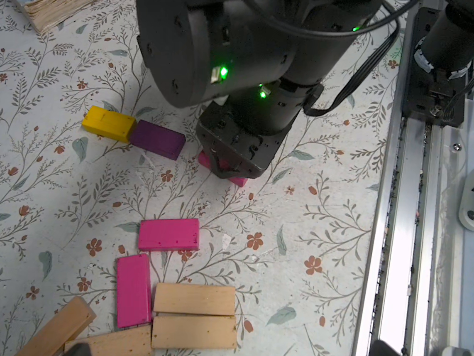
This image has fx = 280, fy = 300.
Lining the jaws up with the yellow block located at column 109, row 123 requires a translation of 14.1 cm to the left and 1.0 cm up.
The magenta block located at column 162, row 234 is positioned to the gripper's left.
Measured along the approach axis, the fingertips are short of the purple block located at column 150, row 138 by 25.9 cm.
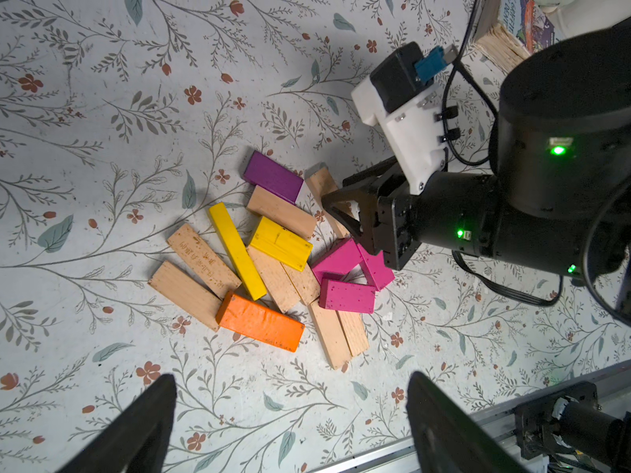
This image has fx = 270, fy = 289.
Lining the jaws up with the purple block located at column 264, row 173 requires a translation of 2.5 cm to the left and 1.9 cm up.
The yellow block located at column 275, row 240 is positioned to the gripper's left.
Measured along the approach axis, the fingertips are short of the yellow block located at column 275, row 240 by 16.3 cm.
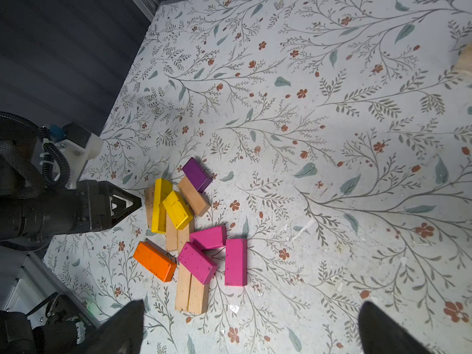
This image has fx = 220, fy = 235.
The plain tan block located at column 194, row 198 is positioned to the gripper's left.
Measured along the approach axis, the fingertips are short of the plain tan block located at column 194, row 198 by 26.3 cm.
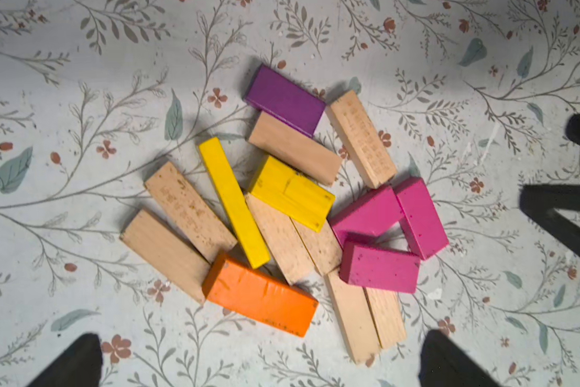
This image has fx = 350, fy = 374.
The yellow block located at column 281, row 185 is positioned to the gripper's right.
Measured along the approach axis, the fingertips are short of the yellow block located at column 281, row 185 by 15.1 cm.
